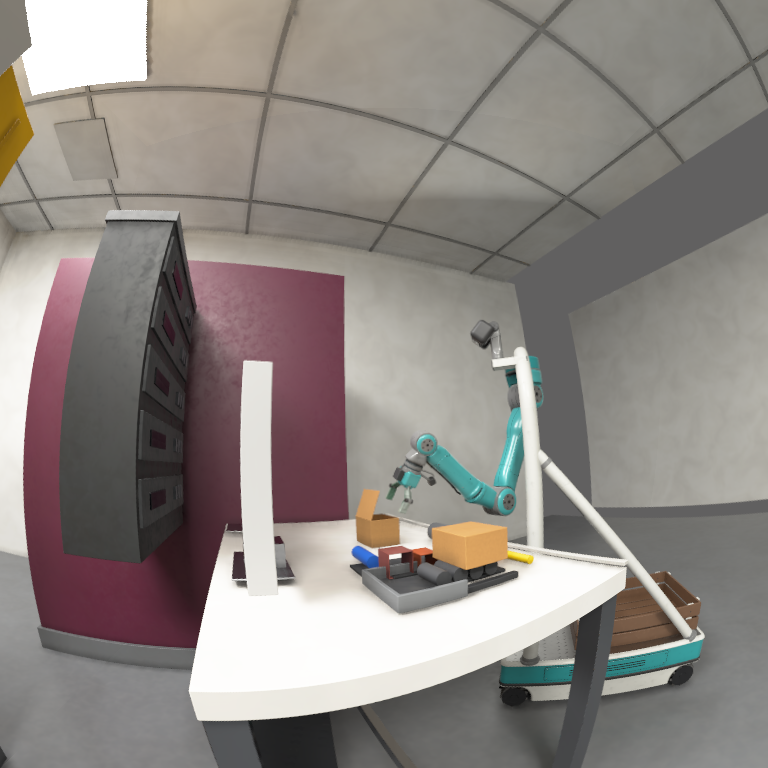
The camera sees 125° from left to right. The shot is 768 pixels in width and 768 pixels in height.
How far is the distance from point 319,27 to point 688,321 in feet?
17.155

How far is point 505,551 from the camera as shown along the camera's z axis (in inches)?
25.38

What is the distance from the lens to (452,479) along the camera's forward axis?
1121 millimetres

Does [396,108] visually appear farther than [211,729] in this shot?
Yes

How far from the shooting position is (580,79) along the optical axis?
4.974 ft

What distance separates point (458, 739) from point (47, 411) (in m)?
2.179

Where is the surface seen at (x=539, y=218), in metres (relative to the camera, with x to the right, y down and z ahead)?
(1.632, -1.737, 3.165)

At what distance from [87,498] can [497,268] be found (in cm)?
459.0

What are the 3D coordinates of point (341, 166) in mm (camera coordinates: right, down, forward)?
(-354, -1814, 2535)

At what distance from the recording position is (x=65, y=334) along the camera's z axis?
1.223m

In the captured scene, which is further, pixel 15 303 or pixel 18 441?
pixel 15 303

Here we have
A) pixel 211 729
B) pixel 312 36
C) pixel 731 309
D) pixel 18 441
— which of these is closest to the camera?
pixel 211 729

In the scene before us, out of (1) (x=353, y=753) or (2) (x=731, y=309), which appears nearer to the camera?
(1) (x=353, y=753)

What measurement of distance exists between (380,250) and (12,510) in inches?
188.45

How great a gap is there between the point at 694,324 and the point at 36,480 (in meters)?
6.443

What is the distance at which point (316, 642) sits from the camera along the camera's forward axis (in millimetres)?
407

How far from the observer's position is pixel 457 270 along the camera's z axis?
4.283 metres

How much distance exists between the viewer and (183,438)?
54.70 inches

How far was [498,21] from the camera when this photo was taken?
1211 millimetres

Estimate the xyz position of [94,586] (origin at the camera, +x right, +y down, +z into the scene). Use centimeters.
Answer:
(-133.1, 93.1, 103.3)

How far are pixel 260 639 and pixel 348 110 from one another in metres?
2.792

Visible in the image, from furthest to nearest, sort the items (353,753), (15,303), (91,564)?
(15,303) > (91,564) > (353,753)

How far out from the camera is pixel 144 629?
107.7 cm
